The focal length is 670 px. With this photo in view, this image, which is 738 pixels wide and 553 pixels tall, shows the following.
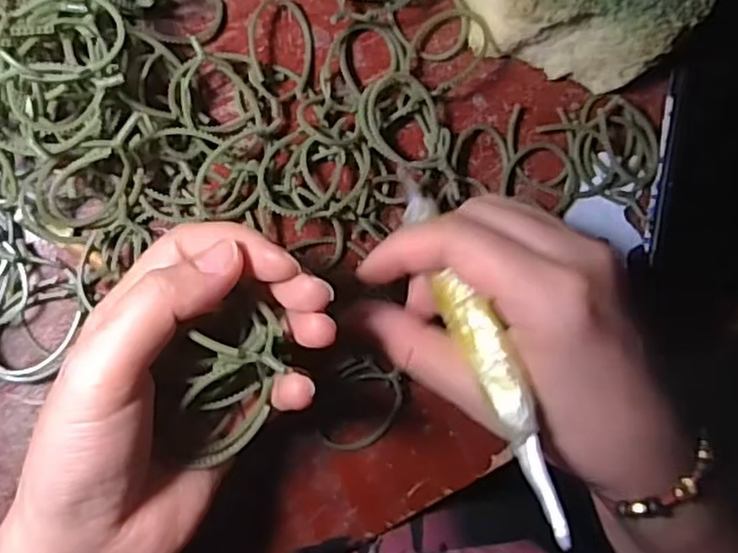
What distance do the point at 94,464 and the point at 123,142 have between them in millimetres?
118

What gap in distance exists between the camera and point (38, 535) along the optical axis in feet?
0.65

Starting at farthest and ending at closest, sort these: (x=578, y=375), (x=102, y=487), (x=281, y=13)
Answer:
1. (x=281, y=13)
2. (x=578, y=375)
3. (x=102, y=487)

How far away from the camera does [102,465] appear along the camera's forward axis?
0.20 m

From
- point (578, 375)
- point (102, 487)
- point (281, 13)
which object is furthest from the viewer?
point (281, 13)

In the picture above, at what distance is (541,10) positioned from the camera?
27.8 cm

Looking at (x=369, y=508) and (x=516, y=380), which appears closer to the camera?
(x=516, y=380)

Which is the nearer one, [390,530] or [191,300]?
[191,300]

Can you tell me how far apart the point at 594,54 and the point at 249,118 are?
155 mm

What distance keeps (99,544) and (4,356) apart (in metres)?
0.10

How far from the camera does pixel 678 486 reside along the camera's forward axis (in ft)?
0.84

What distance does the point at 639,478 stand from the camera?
251 mm

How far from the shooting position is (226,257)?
21.1cm

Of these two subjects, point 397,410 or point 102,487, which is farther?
point 397,410

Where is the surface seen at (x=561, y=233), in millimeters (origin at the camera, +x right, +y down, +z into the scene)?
(67, -16, 249)

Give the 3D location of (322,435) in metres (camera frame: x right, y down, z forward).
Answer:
(-0.022, 0.070, 0.296)

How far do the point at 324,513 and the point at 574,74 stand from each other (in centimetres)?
23.1

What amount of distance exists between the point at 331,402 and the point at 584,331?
117 mm

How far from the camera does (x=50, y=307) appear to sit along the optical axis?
26.6 cm

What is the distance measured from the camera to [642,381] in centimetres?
23.9

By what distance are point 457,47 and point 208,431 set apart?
0.660 feet

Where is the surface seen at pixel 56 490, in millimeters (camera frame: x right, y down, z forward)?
(-96, 66, 194)

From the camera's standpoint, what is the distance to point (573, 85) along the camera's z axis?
329mm
